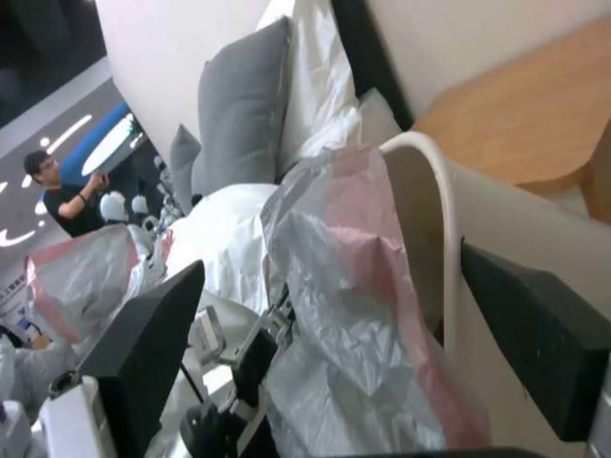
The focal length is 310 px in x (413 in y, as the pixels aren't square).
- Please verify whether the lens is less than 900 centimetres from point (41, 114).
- yes
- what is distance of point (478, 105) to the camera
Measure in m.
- about 0.551 metres
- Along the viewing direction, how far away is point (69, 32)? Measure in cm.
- about 415.9 centimetres
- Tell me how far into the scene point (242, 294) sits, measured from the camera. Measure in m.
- about 0.513 metres
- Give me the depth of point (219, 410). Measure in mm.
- about 306 millimetres
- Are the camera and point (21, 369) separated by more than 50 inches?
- no
